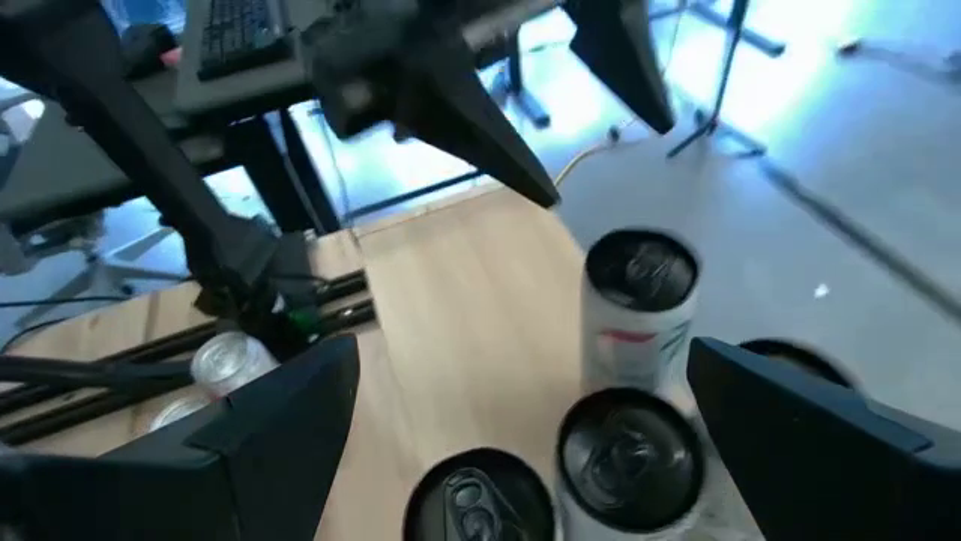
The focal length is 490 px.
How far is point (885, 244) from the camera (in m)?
1.660
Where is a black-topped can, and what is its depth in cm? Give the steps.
Location: (628, 453)
Edge pixels: (557, 464), (703, 464)
Size in the image = 703 - 557 = 146 px
Physical size ≈ 5.2 cm
Distance from the camera = focal length · physical size / size in the image = 490 · 5.2 / 146 = 17.5 cm
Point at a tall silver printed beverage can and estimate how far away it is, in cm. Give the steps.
Location: (641, 269)
Edge pixels: (583, 311), (694, 311)
Size in the image = 694 - 583 = 111 px
Physical size ≈ 5.1 cm
Distance from the camera = focal length · physical size / size in the image = 490 · 5.1 / 111 = 22.5 cm
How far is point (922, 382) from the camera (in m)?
1.329
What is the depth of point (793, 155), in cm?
202.8
